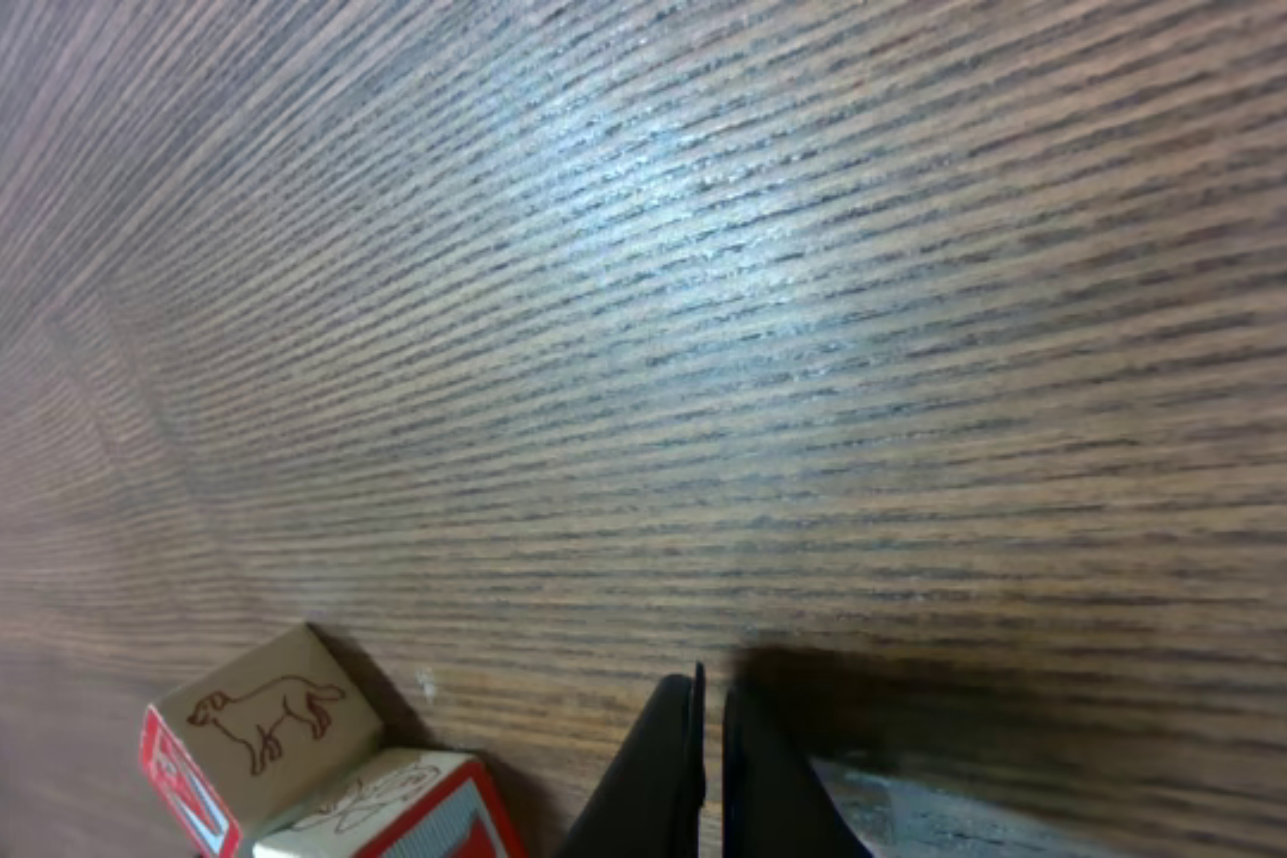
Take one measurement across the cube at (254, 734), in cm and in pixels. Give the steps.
Real size ~ 3.0 cm
Opposite edges: (208, 672), (304, 803)
Size in the image = sqrt((304 - 208)**2 + (803 - 672)**2) = 162 px
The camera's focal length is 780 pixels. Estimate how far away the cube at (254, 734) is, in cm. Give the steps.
Depth = focal length * real size / size in the image = 780 * 3.0 / 162 = 14.4 cm
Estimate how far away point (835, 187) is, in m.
0.071
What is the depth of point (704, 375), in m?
0.086
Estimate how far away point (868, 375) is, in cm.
7.5
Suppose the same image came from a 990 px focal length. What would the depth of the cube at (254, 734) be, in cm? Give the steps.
Depth = focal length * real size / size in the image = 990 * 3.0 / 162 = 18.3 cm
